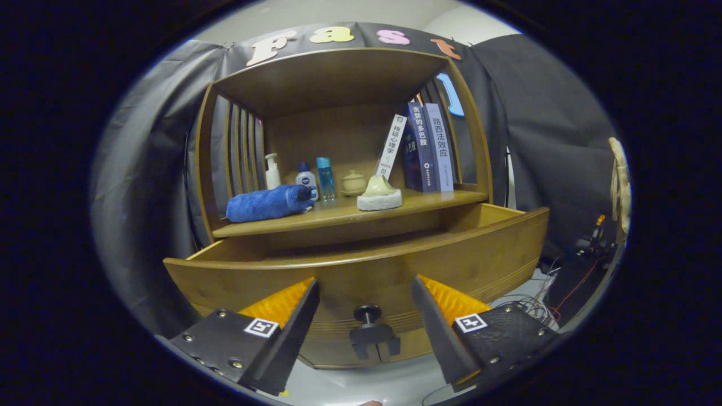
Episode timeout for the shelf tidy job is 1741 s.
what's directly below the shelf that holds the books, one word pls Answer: drawer
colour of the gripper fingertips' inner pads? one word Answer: orange
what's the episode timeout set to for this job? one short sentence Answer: The episode timeout is 1741 s.
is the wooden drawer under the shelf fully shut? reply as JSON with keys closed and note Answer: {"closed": false, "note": "the drawer is pulled open"}
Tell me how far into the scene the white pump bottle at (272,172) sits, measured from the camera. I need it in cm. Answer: 49.1 cm, roughly.
